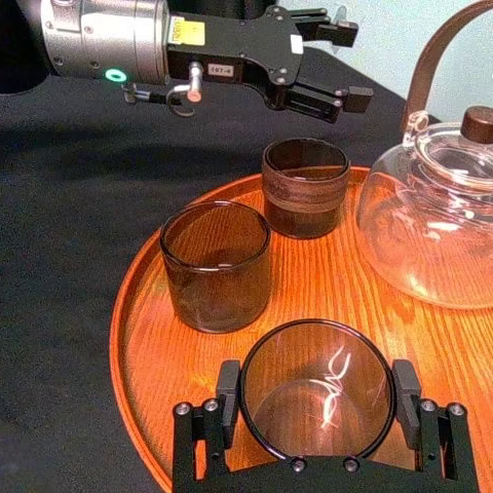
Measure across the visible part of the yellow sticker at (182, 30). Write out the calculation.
Actual size ≈ 2.5 cm
Endpoints: (170, 29), (205, 32)
Apparent size = √((205 - 170)² + (32 - 29)²) = 35 px
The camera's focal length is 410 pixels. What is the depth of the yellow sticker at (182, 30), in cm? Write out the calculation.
Distance from the camera = focal length · actual size / apparent size = 410 · 2.5 / 35 = 29.3 cm
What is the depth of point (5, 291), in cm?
28.2
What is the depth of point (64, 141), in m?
0.45
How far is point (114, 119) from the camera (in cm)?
49.4
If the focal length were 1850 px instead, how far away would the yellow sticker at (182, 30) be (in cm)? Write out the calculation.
Distance from the camera = focal length · actual size / apparent size = 1850 · 2.5 / 35 = 132.1 cm
